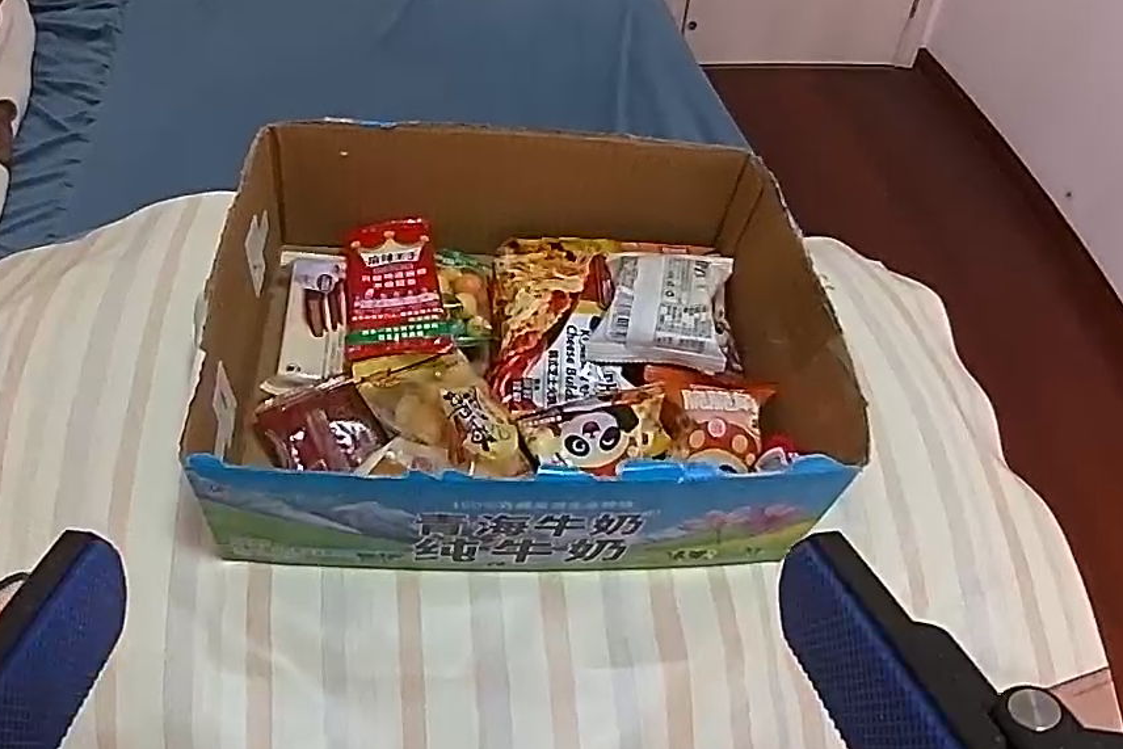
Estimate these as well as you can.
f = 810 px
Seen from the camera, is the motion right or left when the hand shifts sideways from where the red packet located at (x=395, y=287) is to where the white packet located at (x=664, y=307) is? Right.
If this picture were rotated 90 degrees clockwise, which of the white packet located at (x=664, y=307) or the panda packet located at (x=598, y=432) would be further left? The panda packet.
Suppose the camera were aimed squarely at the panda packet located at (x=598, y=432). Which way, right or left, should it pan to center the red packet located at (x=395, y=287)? Left.
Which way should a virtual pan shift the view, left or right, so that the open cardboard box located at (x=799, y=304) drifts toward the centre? Right.
